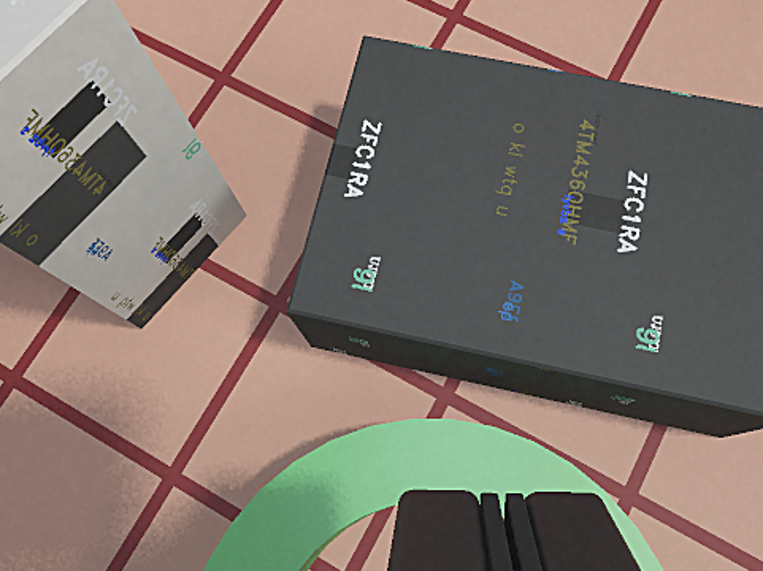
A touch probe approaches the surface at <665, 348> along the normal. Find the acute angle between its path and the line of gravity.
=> 0 degrees.
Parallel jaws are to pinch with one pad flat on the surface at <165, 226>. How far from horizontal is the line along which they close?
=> 0 degrees.
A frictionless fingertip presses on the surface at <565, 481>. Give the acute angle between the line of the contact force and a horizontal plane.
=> 90 degrees.
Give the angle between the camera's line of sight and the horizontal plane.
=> 74 degrees.
